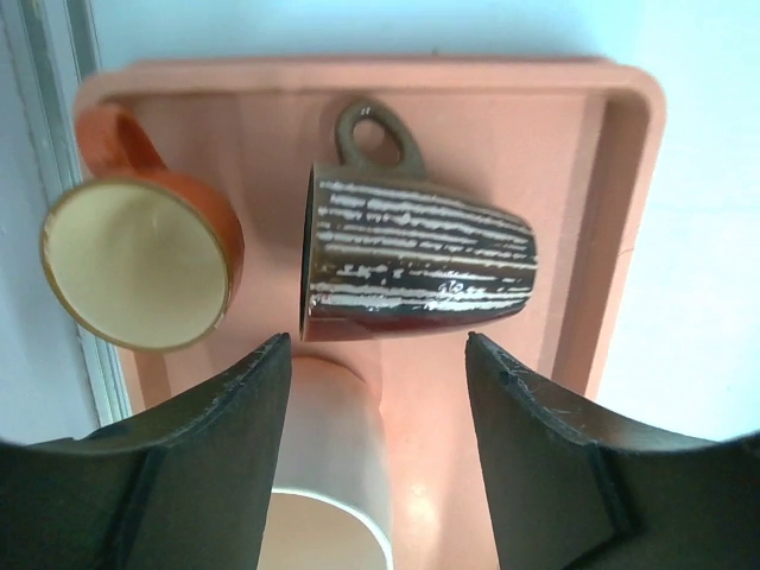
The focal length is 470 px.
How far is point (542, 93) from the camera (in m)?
0.18
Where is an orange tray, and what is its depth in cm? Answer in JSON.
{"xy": [552, 141], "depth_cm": 19.8}
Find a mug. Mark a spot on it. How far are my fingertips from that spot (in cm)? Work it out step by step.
Where the fingertips would meet: at (378, 344), depth ≈ 14.9 cm
Mug: at (144, 240), depth ≈ 16.4 cm
Ahead = object depth - fingertip depth = 16.4 - 14.9 = 1.5 cm
Right of the fingertips ≈ -8.4 cm
Down from the fingertips ≈ -3.5 cm
Total distance = √(ahead² + right² + down²) = √(1.5² + (-8.4)² + (-3.5)²) = 9.2 cm
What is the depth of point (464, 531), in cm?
29.7
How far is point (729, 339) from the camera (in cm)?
25.9
